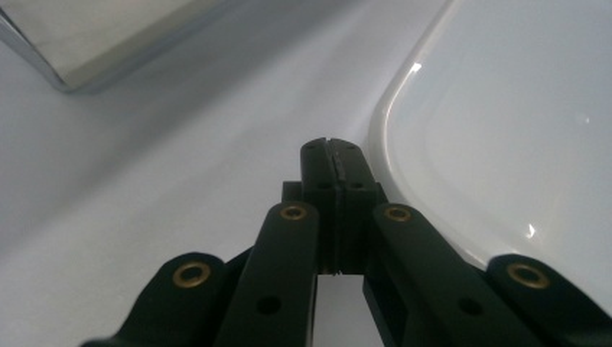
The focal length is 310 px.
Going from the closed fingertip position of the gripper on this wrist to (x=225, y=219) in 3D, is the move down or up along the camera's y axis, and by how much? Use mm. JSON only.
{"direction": "down", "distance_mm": 24}

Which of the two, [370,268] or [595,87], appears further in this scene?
[595,87]

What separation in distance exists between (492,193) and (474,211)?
0.015 metres

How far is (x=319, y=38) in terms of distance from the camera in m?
0.170

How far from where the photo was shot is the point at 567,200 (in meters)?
0.162

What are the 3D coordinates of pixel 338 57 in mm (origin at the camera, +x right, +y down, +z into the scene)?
(17, -63, 169)

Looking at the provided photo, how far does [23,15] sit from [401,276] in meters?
0.186

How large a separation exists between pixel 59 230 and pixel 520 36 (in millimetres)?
263

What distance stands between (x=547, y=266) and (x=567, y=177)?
0.452 feet

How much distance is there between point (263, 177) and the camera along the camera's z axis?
14.4cm

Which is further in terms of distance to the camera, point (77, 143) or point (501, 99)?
point (501, 99)

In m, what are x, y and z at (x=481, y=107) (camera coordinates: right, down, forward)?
(0.096, -0.036, 0.171)

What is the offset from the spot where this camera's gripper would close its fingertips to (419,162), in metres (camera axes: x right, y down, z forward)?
(0.052, -0.001, 0.049)

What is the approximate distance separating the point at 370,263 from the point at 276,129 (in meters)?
0.089

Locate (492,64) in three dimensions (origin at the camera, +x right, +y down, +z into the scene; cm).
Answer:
(10.9, -6.4, 18.2)

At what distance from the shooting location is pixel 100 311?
0.120m

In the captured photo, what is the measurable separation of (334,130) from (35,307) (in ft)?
0.464

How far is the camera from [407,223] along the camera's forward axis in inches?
2.96

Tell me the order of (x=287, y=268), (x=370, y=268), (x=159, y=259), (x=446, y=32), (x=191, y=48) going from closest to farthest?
(x=287, y=268)
(x=370, y=268)
(x=159, y=259)
(x=191, y=48)
(x=446, y=32)

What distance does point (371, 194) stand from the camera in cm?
8.6

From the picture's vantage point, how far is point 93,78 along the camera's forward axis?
0.467ft

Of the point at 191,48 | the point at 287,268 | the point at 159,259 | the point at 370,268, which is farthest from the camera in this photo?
the point at 191,48

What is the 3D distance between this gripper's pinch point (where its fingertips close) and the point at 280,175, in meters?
0.041

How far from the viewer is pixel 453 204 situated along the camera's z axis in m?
0.152

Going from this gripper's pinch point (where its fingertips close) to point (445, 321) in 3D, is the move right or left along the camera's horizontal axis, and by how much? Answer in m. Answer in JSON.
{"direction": "right", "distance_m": 0.017}

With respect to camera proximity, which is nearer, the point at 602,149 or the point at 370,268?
the point at 370,268

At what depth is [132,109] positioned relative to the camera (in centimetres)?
14.5
